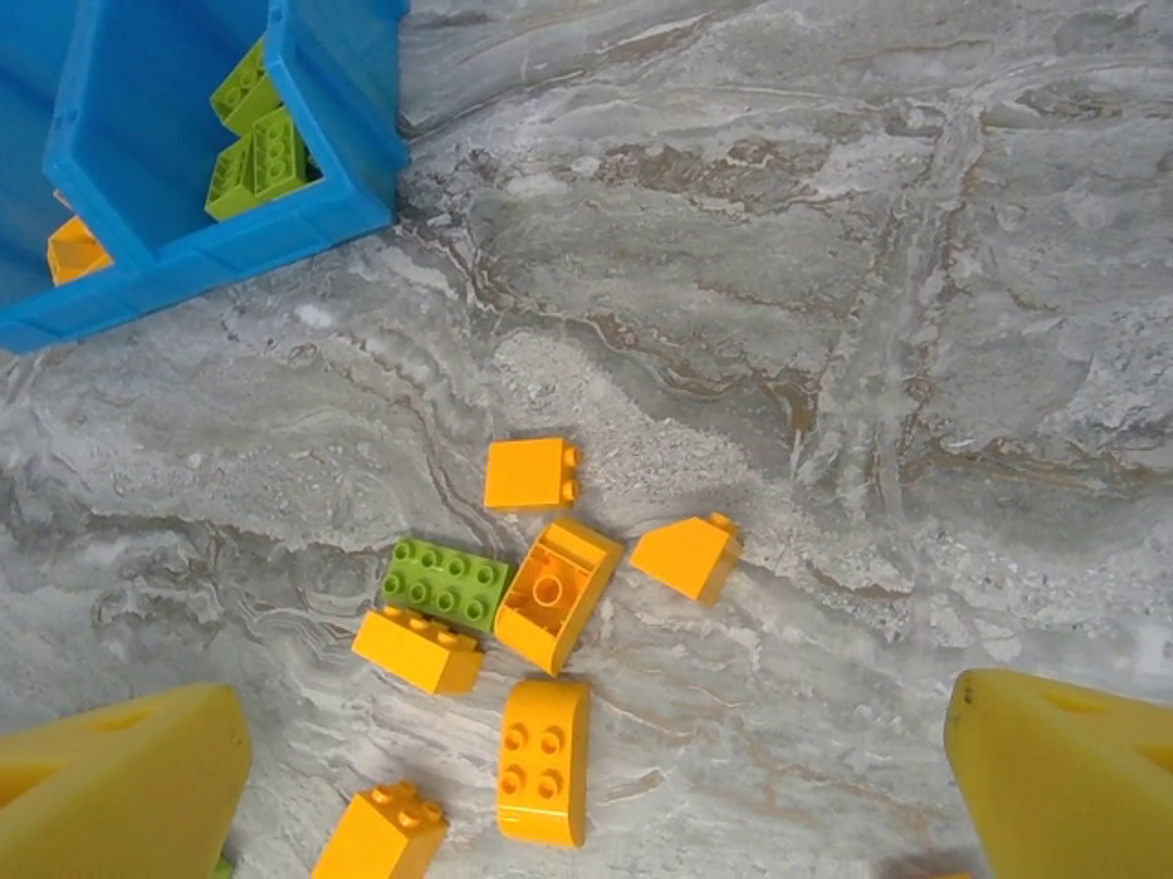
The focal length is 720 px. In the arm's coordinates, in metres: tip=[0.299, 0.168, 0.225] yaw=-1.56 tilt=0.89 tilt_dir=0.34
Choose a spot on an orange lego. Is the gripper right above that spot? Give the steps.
Orange lego: pixel (547, 715)
Where the gripper would land: (800, 718)
Error right in the picture ≈ -0.098 m
Error up in the picture ≈ 0.003 m
Picture right, in the arm's axes = (cos(yaw), sin(yaw)) = (cos(-1.56), sin(-1.56)) = (0.011, -1.000)
Picture up, in the arm's axes = (-sin(yaw), cos(yaw)) = (1.000, 0.011)
Move = error right × picture right + error up × picture up = -0.098 × (0.011, -1.000) + 0.003 × (1.000, 0.011) = (0.002, 0.098) m
Target = tip + move = (0.299, 0.168) + (0.002, 0.098) = (0.301, 0.266) m
Length of the move = √(0.002² + 0.098²) = 0.098 m
Lined up (within 0.02 m)? 0.098 ≥ 0.02, so no
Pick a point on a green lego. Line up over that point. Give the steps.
Green lego: pixel (437, 581)
Where the gripper would land: (800, 718)
Error right in the picture ≈ -0.157 m
Error up in the picture ≈ 0.064 m
Picture right, in the arm's axes = (cos(yaw), sin(yaw)) = (cos(-1.56), sin(-1.56)) = (0.011, -1.000)
Picture up, in the arm's axes = (-sin(yaw), cos(yaw)) = (1.000, 0.011)
Move = error right × picture right + error up × picture up = -0.157 × (0.011, -1.000) + 0.064 × (1.000, 0.011) = (0.062, 0.158) m
Target = tip + move = (0.299, 0.168) + (0.062, 0.158) = (0.361, 0.326) m
Length of the move = √(0.062² + 0.158²) = 0.170 m
Lined up before the move (within 0.02 m)? 0.170 ≥ 0.02, so no
